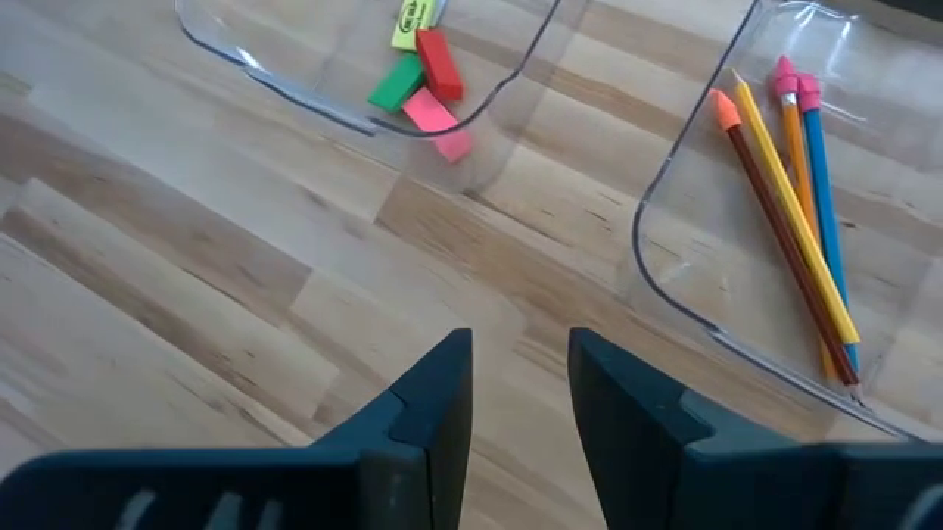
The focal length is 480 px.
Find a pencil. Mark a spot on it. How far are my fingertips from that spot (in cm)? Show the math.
Where the fingertips would meet: pixel (527, 349), depth ≈ 10.9 cm
Pencil: pixel (787, 196), depth ≈ 27.3 cm
Ahead = object depth − fingertip depth = 27.3 − 10.9 = 16.4 cm
Right of the fingertips ≈ 16.6 cm
Down from the fingertips ≈ -5.9 cm
Total distance = √(ahead² + right² + down²) = √(16.4² + 16.6² + (-5.9)²) = 24.1 cm
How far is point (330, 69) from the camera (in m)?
0.342
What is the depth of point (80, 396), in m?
0.312
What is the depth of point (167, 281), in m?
0.322
